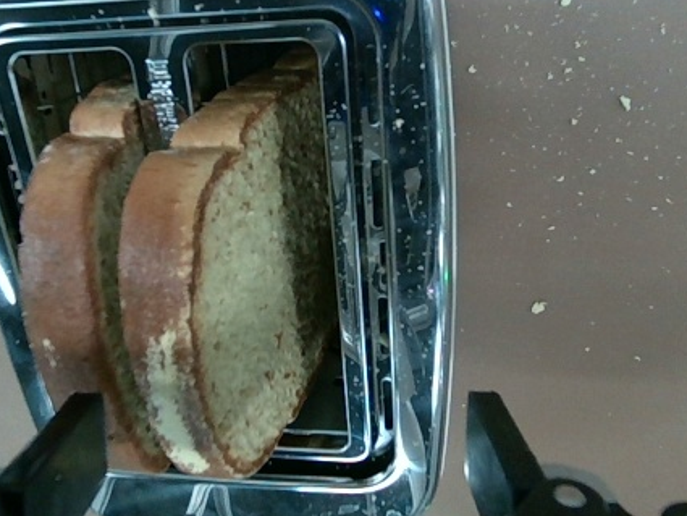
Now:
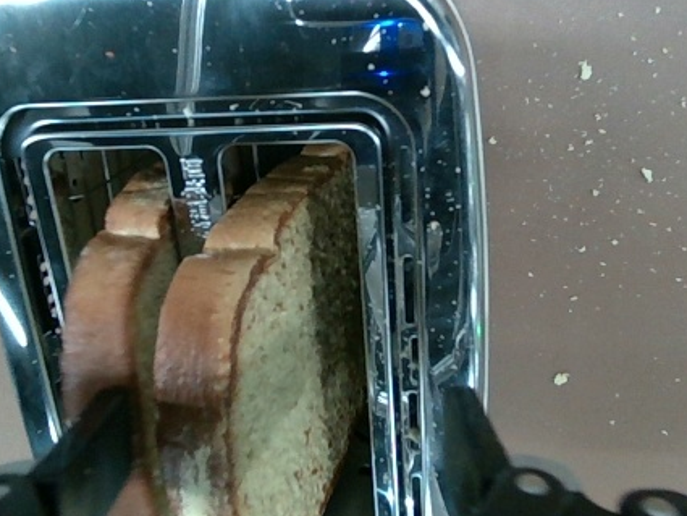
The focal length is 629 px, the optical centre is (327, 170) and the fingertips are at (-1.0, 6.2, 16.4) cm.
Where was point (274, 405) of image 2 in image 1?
[242, 303]
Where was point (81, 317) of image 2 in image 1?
[39, 210]
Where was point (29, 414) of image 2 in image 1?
[8, 326]
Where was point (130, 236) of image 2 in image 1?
[94, 137]
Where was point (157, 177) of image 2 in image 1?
[124, 84]
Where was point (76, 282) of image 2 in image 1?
[36, 177]
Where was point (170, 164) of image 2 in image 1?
[136, 66]
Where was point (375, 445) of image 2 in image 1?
[346, 348]
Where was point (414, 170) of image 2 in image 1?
[379, 67]
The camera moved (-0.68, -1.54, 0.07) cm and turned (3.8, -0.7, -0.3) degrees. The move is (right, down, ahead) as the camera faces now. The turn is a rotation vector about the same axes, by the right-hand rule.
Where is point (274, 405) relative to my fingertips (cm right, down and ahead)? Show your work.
Same point in image 1: (242, 303)
Lens distortion: small
Without the rotation = (242, 303) rotated by (-3.8, 0.7, 0.3) degrees = (248, 347)
Shift in y = 347 - 405 = -58 px
Pixels from centre = 347 - 170 = 177 px
Depth = (focal length * move down - pixels from centre * move ahead) / shift = (629 * (-1.54) - 177 * 0.07) / (-58) = (-968.66 - 12.39) / (-58) = -981.05 / (-58) = 16.9 cm
Right of the camera = (x - centre x) * depth / focal length = (274 - 327) * 16.9 / 629 = -1.4 cm
Down from the camera = (y - centre y) * depth / focal length = (405 - 170) * 16.9 / 629 = 6.3 cm
Offset = (right, down, depth) - fingertips = (-1.4, 6.3, 16.9) - (-1.0, 6.2, 16.4) = (-0.4, 0.1, 0.5) cm
If I closed now, would that point be between the fingertips? yes
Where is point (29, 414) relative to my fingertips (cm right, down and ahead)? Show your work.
Same point in image 1: (8, 326)
Lens distortion: small
Without the rotation = (8, 326) rotated by (-3.8, 0.7, 0.3) degrees = (11, 368)
Shift in y = 368 - 414 = -46 px
Pixels from centre = 368 - 170 = 198 px
Depth = (focal length * move down - pixels from centre * move ahead) / shift = (629 * (-1.54) - 198 * 0.07) / (-46) = (-968.66 - 13.86) / (-46) = -982.52 / (-46) = 21.4 cm
Right of the camera = (x - centre x) * depth / focal length = (29 - 327) * 21.4 / 629 = -10.1 cm
Down from the camera = (y - centre y) * depth / focal length = (414 - 170) * 21.4 / 629 = 8.3 cm
Offset = (right, down, depth) - fingertips = (-10.1, 8.3, 21.4) - (-1.0, 6.2, 16.4) = (-9.1, 2.1, 5.0) cm
If I closed now, would that point be between the fingertips? no
